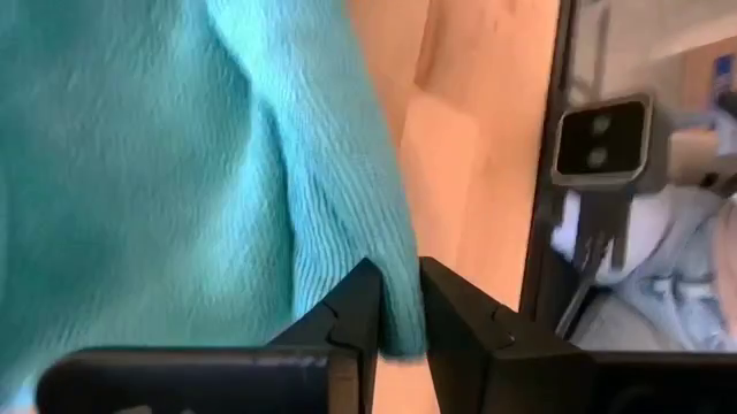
Work out how far pixel (116, 251) is from the camera's viewpoint.
A: 53 mm
B: 107 mm
-> B
From the camera, how far is pixel (109, 330)?
A: 208 mm
B: 417 mm
C: 52 mm
D: 104 mm
-> D
Pixel (394, 92) further away than pixel (264, 335)?
A: Yes
B: No
-> A
Please report the distance between the lens and pixel (453, 30).
A: 63 mm
B: 106 mm
C: 181 mm
-> C
Pixel (107, 222) — depth?
A: 27 mm
B: 211 mm
C: 106 mm
D: 54 mm
-> C
